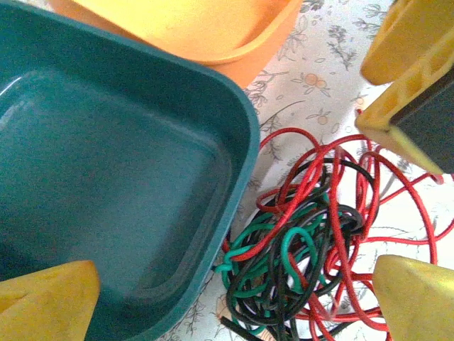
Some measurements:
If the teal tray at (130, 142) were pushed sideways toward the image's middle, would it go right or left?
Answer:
Right.
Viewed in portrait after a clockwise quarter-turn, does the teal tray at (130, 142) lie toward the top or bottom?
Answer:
Top.
